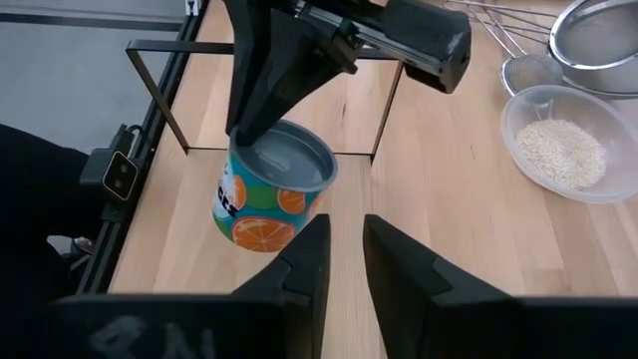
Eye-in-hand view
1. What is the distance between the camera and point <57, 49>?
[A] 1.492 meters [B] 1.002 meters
A
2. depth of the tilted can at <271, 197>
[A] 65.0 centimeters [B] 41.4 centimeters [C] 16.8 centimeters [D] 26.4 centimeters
C
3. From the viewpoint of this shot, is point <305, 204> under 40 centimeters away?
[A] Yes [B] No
A
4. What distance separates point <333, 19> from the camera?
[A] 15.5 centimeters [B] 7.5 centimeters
A
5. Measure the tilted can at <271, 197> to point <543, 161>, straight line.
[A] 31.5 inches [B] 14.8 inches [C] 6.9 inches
B
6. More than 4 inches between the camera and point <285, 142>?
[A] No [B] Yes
B
